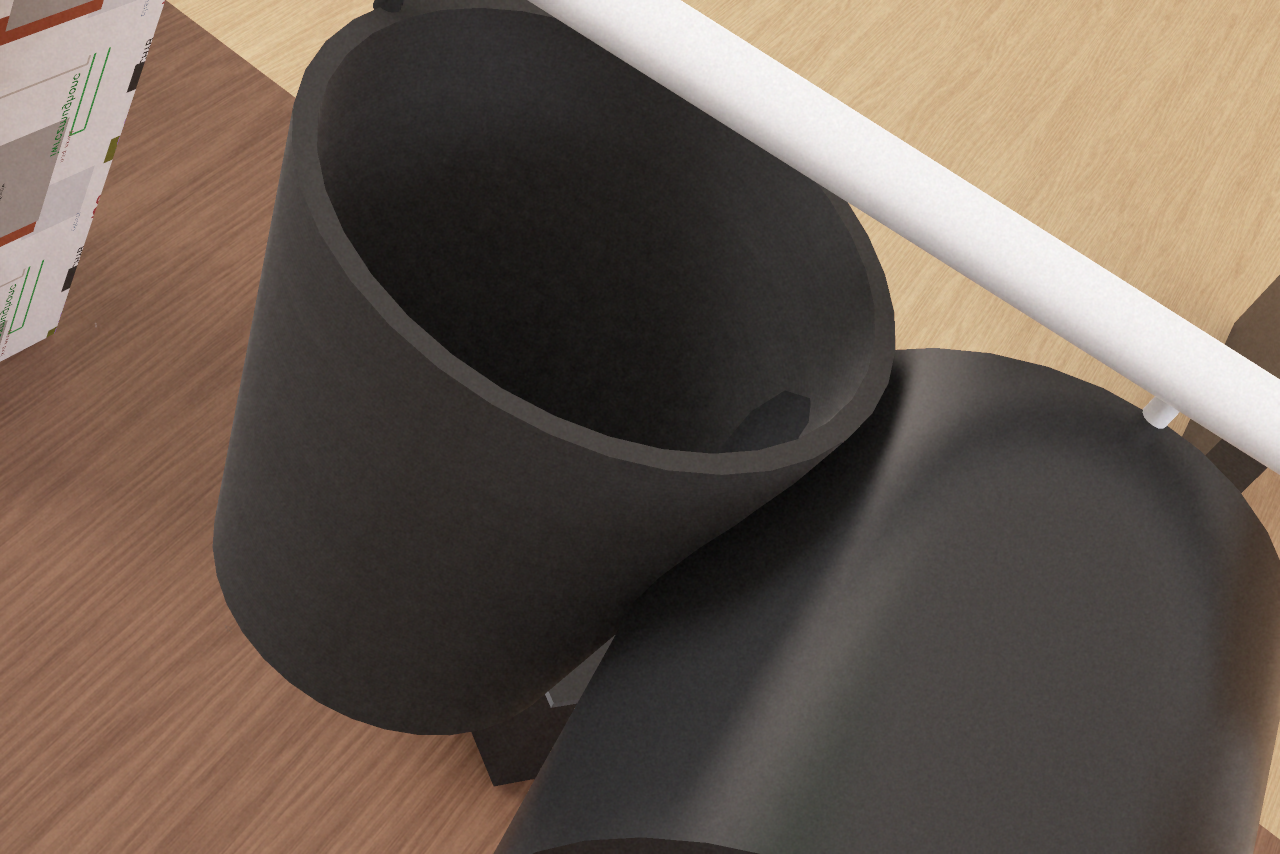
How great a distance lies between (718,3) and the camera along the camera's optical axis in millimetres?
2325

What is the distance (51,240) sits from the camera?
51.4cm

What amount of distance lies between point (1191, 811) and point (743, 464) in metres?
0.062

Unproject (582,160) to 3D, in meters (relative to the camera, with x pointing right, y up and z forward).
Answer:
(-0.008, 0.038, 0.275)

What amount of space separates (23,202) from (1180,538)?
34.4cm

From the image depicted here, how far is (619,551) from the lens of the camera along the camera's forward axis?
0.230m

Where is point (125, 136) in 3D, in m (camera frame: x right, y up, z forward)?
(-0.165, 0.093, 0.621)

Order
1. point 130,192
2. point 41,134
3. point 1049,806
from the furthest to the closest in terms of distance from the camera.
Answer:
point 130,192
point 41,134
point 1049,806

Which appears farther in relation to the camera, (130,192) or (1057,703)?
(130,192)

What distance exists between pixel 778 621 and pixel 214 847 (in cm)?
29.5

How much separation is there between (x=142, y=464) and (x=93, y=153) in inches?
3.56

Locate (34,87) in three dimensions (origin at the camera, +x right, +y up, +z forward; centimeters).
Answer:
(-14.2, 8.0, 45.4)

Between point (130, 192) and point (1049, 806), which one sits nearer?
point (1049, 806)

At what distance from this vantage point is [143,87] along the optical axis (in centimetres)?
64.0

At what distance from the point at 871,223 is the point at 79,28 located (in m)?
1.759

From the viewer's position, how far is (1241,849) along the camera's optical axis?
22.5 centimetres

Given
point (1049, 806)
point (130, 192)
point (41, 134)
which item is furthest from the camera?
point (130, 192)

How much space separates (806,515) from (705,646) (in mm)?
23

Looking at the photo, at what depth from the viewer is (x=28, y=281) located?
0.520 metres

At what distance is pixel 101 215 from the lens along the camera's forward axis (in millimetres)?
594

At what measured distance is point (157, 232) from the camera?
0.600 metres

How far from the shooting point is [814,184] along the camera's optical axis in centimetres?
26.3

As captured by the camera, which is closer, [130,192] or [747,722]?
[747,722]
